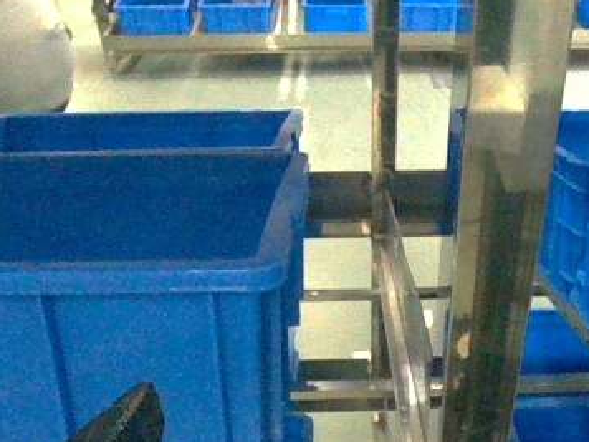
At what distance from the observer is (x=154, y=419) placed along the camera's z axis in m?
0.103

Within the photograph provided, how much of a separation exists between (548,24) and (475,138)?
0.052 m

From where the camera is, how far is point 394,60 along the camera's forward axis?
99.5 centimetres

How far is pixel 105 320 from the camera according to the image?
409 millimetres

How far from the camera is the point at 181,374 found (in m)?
0.425

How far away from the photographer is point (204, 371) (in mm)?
424

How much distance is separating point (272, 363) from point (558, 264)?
0.387 metres

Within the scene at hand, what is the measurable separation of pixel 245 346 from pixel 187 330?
0.121 ft

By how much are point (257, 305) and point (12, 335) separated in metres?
0.144

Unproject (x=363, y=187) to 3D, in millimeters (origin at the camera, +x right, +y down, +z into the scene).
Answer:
(114, -53, 1092)

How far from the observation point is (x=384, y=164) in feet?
3.532

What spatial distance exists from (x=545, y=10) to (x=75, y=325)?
0.314 metres

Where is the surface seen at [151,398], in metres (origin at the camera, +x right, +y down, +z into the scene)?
(-0.021, 0.027, 0.102)

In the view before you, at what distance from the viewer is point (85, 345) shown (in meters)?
0.417

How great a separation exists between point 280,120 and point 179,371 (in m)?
0.633

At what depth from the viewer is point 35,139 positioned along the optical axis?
104.0cm

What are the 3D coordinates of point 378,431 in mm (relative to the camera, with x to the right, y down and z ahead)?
(159, 401, 1251)

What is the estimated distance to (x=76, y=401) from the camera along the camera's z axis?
1.433 ft
